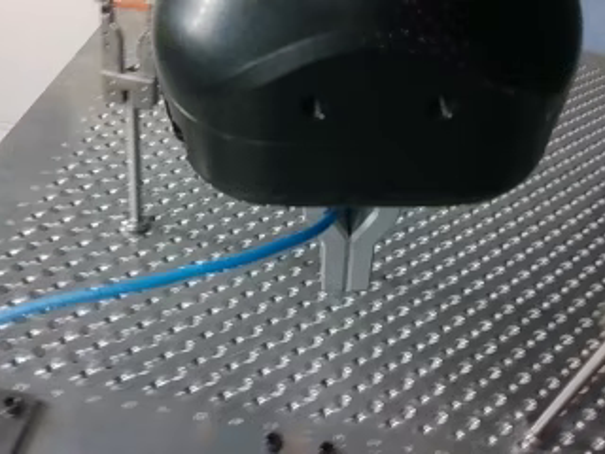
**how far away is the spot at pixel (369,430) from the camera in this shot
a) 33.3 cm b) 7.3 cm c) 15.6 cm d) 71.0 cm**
a

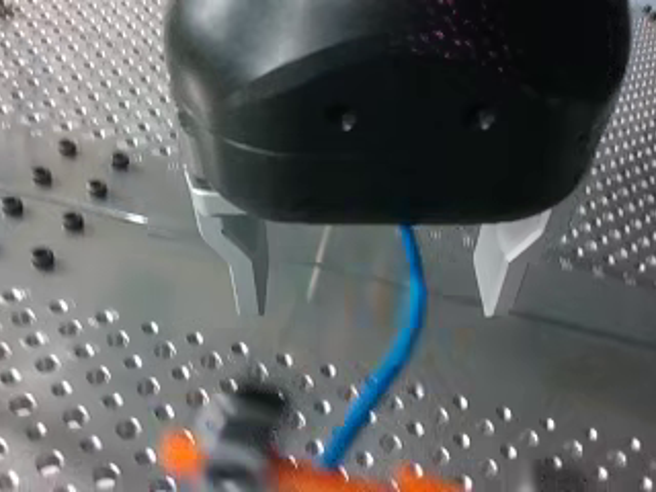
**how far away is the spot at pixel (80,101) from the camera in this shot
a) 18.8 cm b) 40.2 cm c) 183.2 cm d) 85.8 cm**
b

